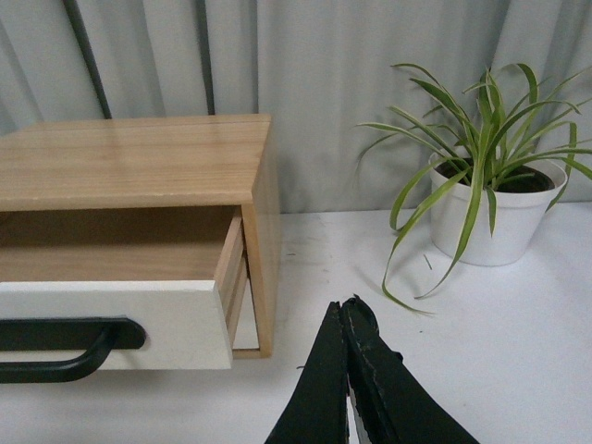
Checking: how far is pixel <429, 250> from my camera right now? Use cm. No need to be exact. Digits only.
59
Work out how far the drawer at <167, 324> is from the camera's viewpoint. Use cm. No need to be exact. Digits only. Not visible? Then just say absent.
24
